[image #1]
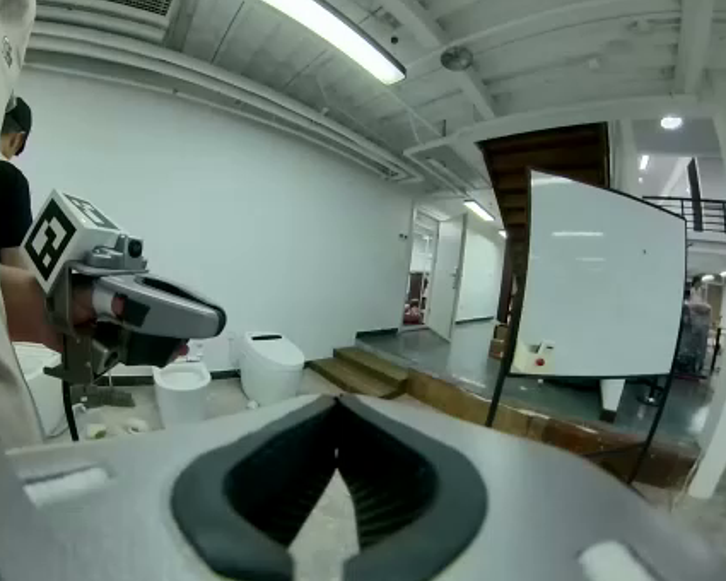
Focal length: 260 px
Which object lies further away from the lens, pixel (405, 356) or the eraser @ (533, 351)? pixel (405, 356)
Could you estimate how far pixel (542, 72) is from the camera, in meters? 1.42
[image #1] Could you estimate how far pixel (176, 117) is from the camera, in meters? 1.62
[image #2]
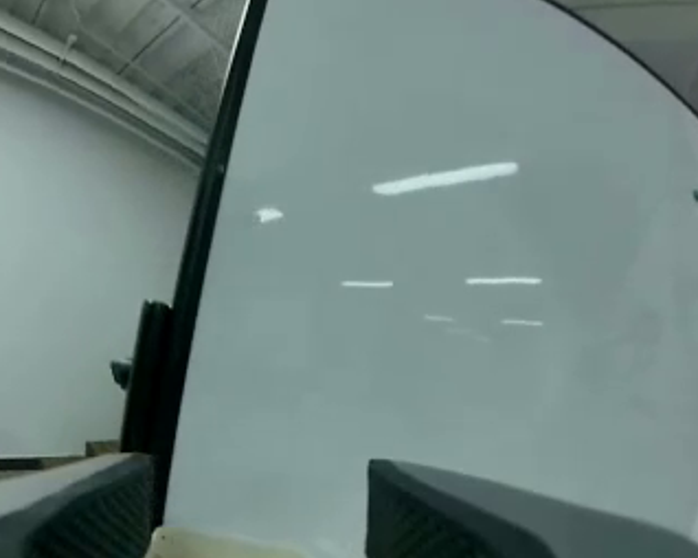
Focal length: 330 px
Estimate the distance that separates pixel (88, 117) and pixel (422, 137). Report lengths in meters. 2.63
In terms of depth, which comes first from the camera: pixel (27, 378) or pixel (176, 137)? pixel (27, 378)
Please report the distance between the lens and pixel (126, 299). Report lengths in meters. 2.08
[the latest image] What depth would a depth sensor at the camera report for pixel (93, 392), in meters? 1.80
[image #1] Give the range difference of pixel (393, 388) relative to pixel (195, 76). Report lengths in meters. 1.13
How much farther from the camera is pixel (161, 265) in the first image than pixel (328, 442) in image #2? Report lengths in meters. 1.55
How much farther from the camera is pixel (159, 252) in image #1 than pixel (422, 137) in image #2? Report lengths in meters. 1.45
